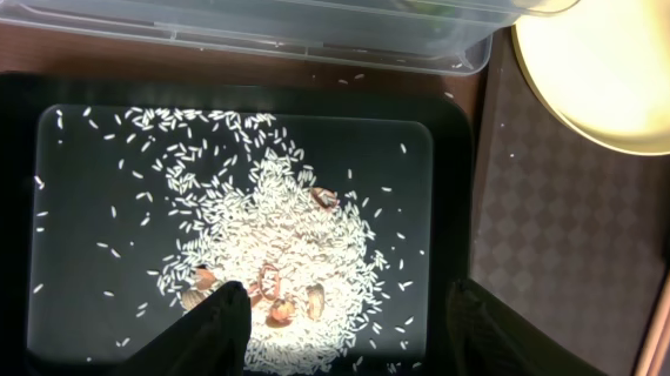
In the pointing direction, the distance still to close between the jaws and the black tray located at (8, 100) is 5.1 inches.
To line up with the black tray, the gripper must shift left.
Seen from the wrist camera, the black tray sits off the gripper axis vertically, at 0.5 inches up.
